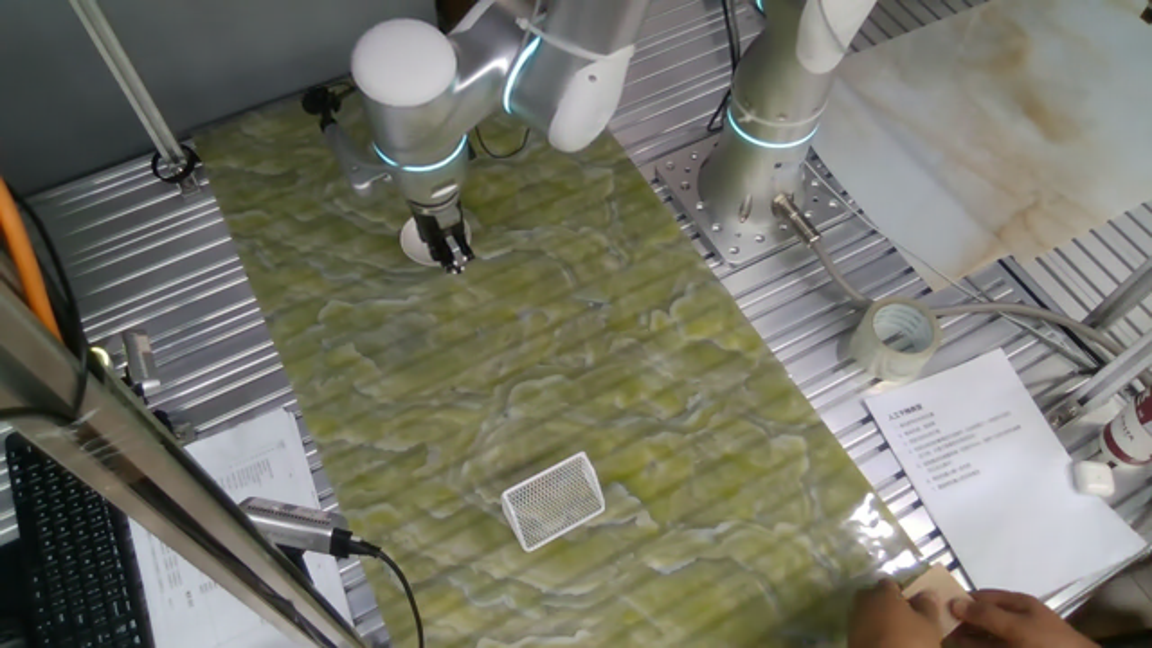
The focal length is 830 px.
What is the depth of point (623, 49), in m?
0.78
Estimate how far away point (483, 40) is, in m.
0.79
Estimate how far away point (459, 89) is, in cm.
78.8
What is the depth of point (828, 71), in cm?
101.7
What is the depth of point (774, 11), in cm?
95.3
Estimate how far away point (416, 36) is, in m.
0.73
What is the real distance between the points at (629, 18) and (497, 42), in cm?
13.1
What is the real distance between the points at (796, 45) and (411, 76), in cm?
47.6
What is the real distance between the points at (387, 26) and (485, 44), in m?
0.10
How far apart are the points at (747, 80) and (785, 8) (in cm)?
13.2
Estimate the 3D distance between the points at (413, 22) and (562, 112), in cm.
15.9
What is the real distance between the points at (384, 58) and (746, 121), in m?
0.55
